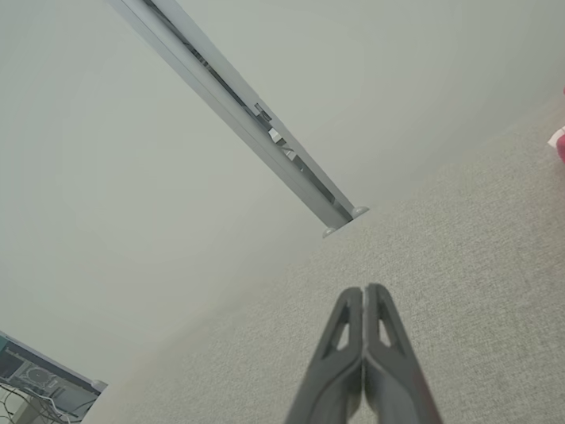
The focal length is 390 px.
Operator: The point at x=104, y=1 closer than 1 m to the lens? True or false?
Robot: true
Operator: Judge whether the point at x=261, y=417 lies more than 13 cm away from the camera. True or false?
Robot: true
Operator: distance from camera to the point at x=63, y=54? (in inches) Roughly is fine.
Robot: Somewhere near 24 in.
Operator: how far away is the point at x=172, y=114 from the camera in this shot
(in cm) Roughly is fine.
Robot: Close to 64 cm.
